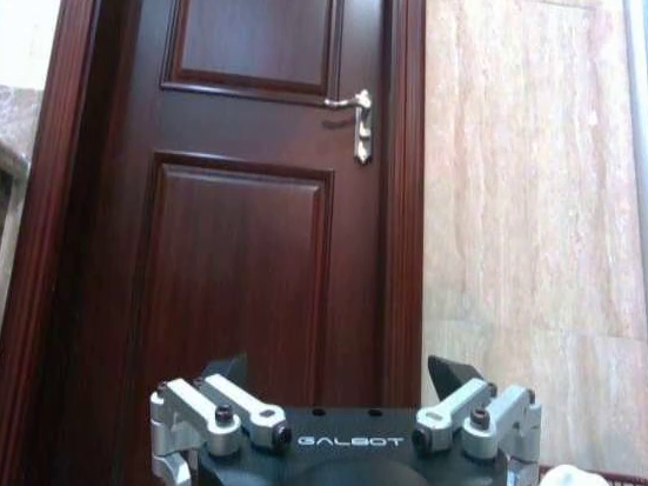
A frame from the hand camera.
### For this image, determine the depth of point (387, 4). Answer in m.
0.981 m.

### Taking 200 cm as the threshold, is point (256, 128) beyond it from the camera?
No.

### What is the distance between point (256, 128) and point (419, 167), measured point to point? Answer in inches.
15.5 in.

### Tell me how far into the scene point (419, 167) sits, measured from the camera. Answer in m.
0.822 m.

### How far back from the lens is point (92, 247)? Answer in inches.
33.5 in.

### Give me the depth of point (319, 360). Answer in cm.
86.4 cm.

